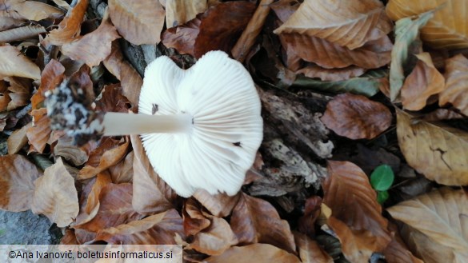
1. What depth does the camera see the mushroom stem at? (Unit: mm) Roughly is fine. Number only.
306
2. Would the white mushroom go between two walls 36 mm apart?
No
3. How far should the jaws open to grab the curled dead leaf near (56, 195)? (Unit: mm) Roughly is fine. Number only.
29
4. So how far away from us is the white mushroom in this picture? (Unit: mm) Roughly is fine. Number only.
325
